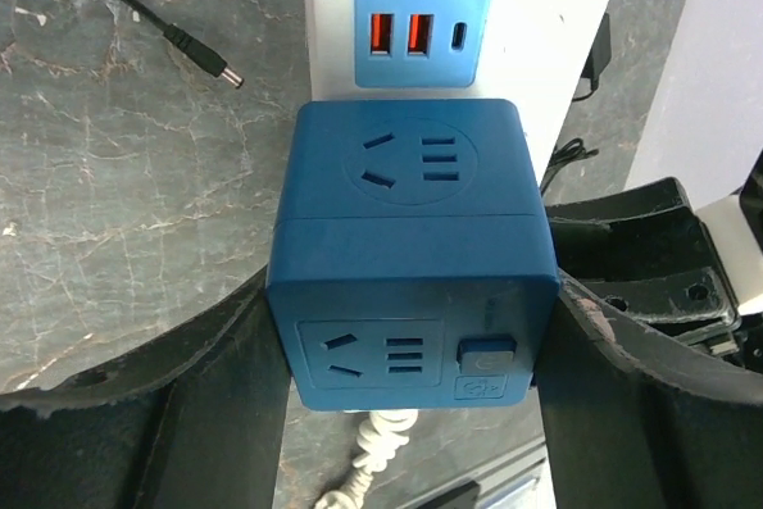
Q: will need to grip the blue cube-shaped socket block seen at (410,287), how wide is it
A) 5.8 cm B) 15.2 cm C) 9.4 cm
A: A
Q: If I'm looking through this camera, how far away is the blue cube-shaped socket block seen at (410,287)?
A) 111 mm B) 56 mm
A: A
